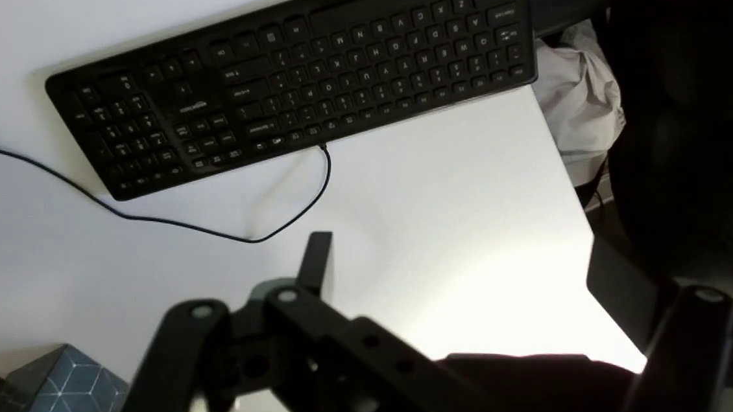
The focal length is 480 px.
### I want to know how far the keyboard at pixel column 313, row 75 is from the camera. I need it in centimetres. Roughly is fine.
44 cm

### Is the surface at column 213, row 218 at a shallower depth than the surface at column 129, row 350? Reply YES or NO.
YES

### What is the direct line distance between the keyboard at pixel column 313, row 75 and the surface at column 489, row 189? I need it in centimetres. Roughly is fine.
25 cm

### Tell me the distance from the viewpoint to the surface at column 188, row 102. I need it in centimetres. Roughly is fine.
45 cm

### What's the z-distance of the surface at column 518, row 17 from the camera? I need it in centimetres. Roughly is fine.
43 cm

